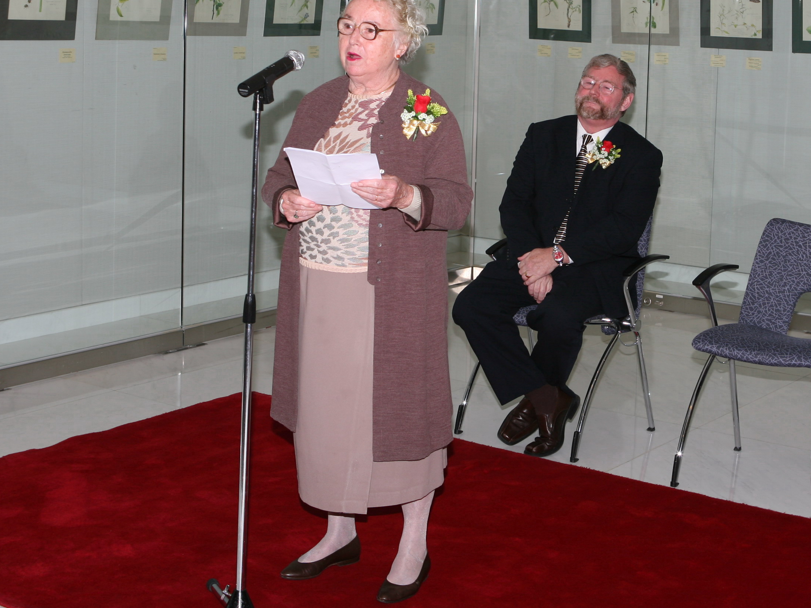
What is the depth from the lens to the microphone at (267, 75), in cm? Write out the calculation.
Opposite edges: (241, 95), (304, 54)
Actual size across the line of sight ~ 19.3 cm
Size in the image = sqrt((304 - 241)**2 + (95 - 54)**2) = 75 px
Focal length ~ 1280 px
Depth = focal length * actual size / size in the image = 1280 * 19.3 / 75 = 329.4 cm
